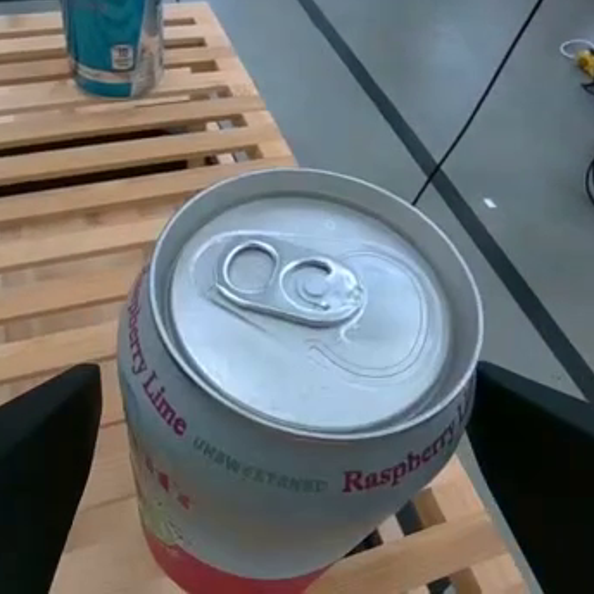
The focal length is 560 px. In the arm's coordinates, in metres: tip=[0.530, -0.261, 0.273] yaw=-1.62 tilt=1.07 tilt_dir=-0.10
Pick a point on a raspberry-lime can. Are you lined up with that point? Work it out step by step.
Raspberry-lime can: at (301, 379)
Where the gripper would land if it went straight down: (287, 380)
Error right in the image ≈ -0.003 m
Error up in the image ≈ -0.016 m
Image right, in the arm's axes = (cos(yaw), sin(yaw)) = (cos(-1.62), sin(-1.62)) = (-0.049, -0.999)
Image up, in the arm's axes = (-sin(yaw), cos(yaw)) = (0.999, -0.049)
Move = error right × image right + error up × image up = -0.003 × (-0.049, -0.999) + (-0.016) × (0.999, -0.049) = (-0.016, 0.004) m
New position = tip + move = (0.530, -0.261) + (-0.016, 0.004) = (0.514, -0.257) m
Length of the move = √((-0.016)² + 0.004²) = 0.016 m
Lined up (within 0.02 m)? 0.016 < 0.02, so yes
